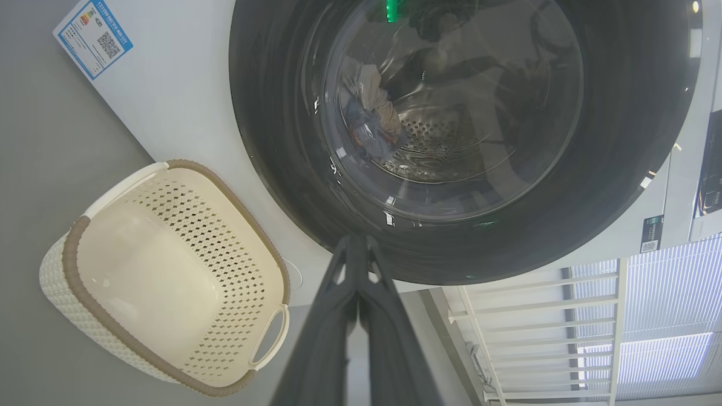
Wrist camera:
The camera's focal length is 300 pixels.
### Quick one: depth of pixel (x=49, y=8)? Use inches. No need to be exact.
15

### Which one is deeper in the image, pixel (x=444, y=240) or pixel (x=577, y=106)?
pixel (x=444, y=240)

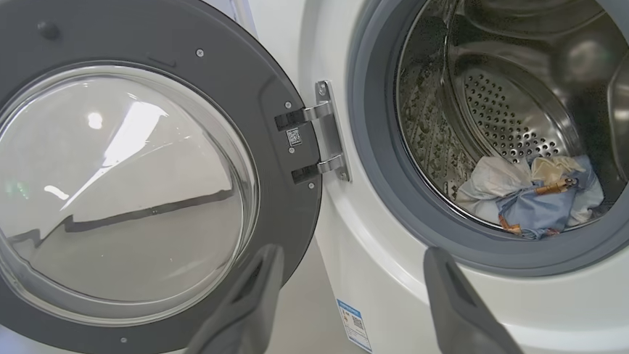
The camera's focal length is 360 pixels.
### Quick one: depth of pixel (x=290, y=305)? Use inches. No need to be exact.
34

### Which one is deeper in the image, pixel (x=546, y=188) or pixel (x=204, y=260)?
pixel (x=204, y=260)

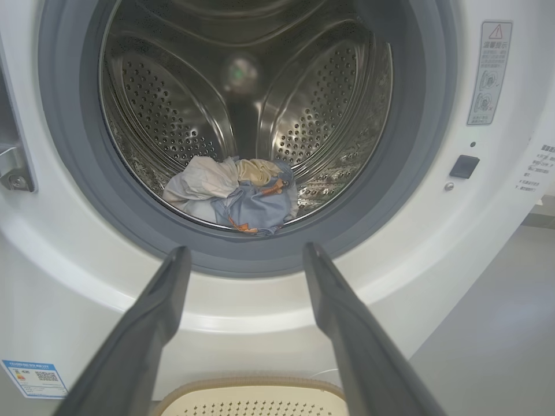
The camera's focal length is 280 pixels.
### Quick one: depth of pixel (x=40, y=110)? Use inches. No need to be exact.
7

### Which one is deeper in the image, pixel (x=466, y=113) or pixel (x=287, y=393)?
pixel (x=287, y=393)

